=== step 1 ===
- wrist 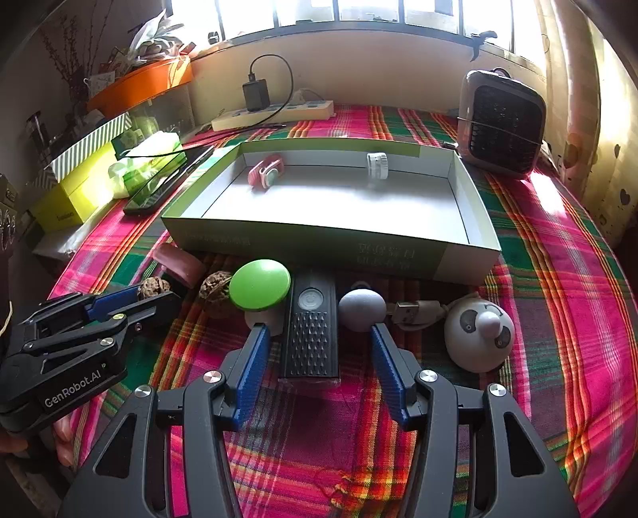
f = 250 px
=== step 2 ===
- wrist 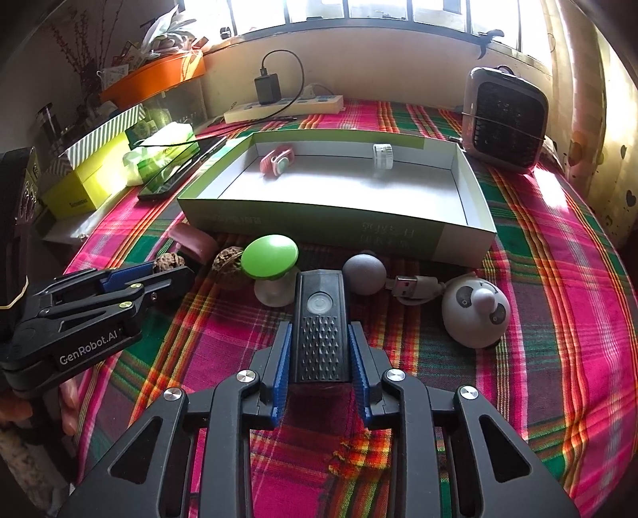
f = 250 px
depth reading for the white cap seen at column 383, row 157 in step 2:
216 millimeters.
